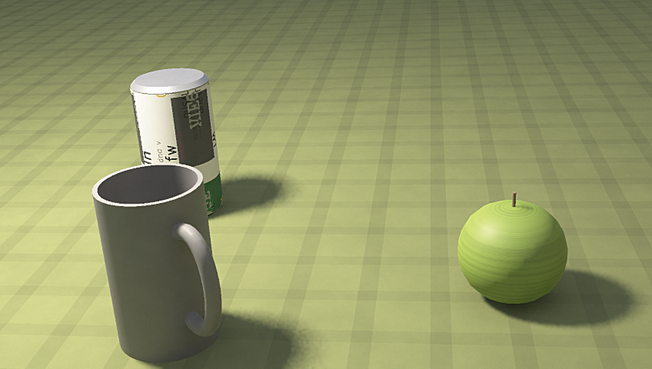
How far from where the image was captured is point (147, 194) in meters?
0.54

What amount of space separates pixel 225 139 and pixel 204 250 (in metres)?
0.44

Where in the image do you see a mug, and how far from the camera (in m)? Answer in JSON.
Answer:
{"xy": [159, 260], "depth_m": 0.486}

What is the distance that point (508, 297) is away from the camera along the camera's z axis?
1.747 ft

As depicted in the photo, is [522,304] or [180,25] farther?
[180,25]

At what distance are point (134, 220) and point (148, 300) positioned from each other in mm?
54

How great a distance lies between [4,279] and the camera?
627 millimetres

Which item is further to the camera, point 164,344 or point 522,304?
point 522,304

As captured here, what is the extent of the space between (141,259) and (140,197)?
64mm

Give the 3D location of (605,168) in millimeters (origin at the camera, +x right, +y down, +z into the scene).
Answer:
(263, -15, 762)

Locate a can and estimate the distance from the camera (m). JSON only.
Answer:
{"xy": [178, 124], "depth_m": 0.666}

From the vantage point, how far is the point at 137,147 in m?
0.89

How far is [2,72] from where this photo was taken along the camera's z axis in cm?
122.8

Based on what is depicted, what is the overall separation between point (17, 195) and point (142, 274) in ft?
1.14

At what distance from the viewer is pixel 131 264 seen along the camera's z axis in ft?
1.60

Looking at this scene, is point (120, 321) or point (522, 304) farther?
point (522, 304)

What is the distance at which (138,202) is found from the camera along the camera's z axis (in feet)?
1.76

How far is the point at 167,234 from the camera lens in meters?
0.48

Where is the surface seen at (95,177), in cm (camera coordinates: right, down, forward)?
(-23.1, -0.7, 81.3)
